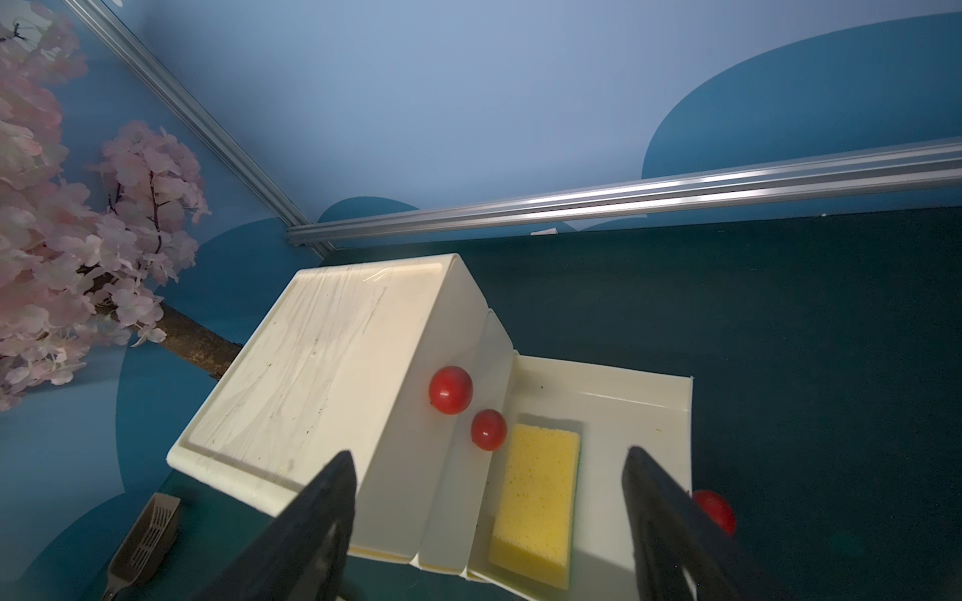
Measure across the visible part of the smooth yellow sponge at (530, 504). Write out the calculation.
Actual size ≈ 6.9 cm
Opposite edges: (500, 500), (573, 511)
Size in the image = sqrt((573 - 500)^2 + (511 - 500)^2) = 74 px
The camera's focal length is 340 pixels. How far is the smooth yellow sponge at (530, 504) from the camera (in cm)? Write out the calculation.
Depth = focal length * actual size / size in the image = 340 * 6.9 / 74 = 31.7 cm
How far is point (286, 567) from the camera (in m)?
0.065
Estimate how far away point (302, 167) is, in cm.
70.4
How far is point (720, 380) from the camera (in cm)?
34.3
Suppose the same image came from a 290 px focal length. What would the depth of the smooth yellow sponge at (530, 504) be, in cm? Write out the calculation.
Depth = focal length * actual size / size in the image = 290 * 6.9 / 74 = 27.0 cm
